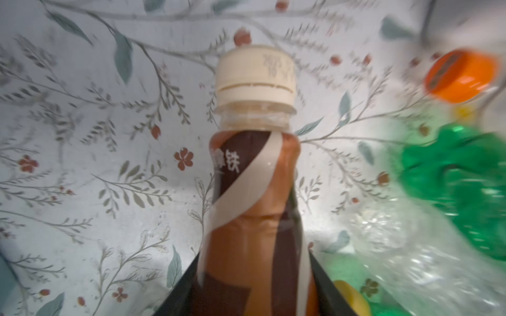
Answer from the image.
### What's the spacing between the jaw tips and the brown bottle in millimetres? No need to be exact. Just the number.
41

